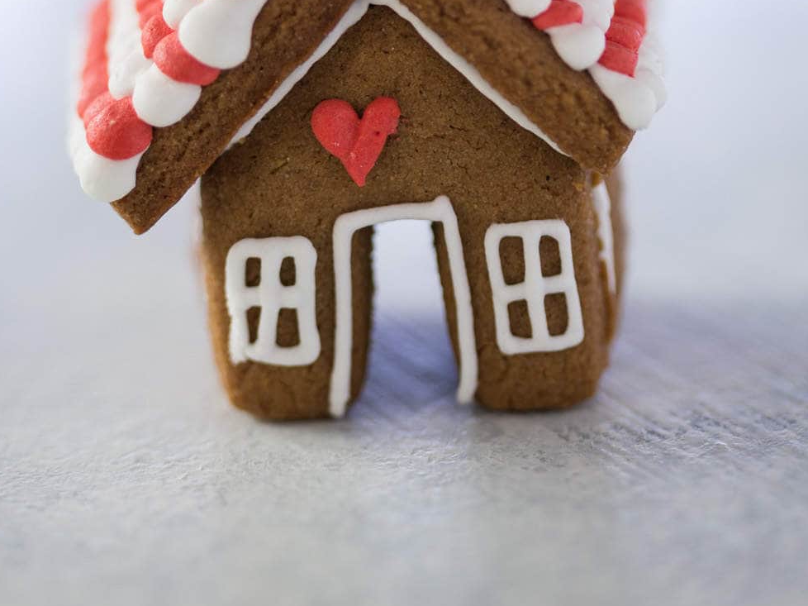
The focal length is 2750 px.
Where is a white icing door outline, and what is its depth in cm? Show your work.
Pixel: (347, 293)
Edges: (344, 414), (411, 205)
Apparent size = sqrt((411 - 344)^2 + (414 - 205)^2) = 219 px
Actual size: about 2.3 cm
Depth = focal length * actual size / apparent size = 2750 * 2.3 / 219 = 28.9 cm
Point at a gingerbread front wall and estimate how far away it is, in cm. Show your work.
Pixel: (404, 176)
Edges: (202, 210), (620, 271)
Apparent size = sqrt((620 - 202)^2 + (271 - 210)^2) = 422 px
Actual size: about 4.5 cm
Depth = focal length * actual size / apparent size = 2750 * 4.5 / 422 = 29.3 cm
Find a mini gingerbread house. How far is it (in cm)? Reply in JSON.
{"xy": [378, 93], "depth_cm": 28.8}
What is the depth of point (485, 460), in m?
0.288
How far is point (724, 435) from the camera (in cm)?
29.2
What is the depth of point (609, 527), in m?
0.276
